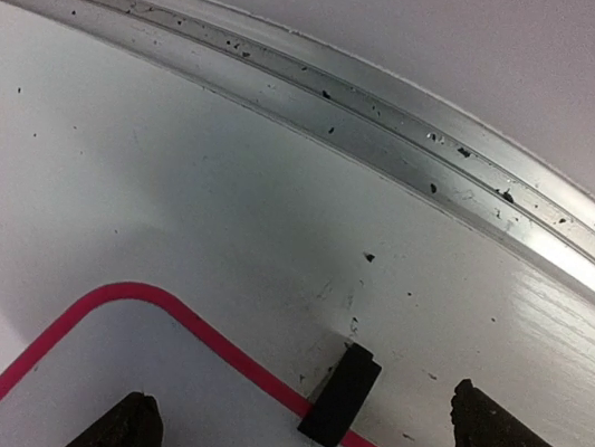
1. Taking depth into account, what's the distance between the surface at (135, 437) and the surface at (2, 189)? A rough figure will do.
207 millimeters
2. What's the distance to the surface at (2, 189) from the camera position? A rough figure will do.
201 millimeters
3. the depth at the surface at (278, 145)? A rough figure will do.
132 millimeters
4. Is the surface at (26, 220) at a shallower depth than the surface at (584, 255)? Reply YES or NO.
NO
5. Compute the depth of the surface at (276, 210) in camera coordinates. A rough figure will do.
136 millimeters
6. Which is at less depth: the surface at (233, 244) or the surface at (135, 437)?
the surface at (135, 437)
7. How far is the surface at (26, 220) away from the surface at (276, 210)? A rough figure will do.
167 millimeters
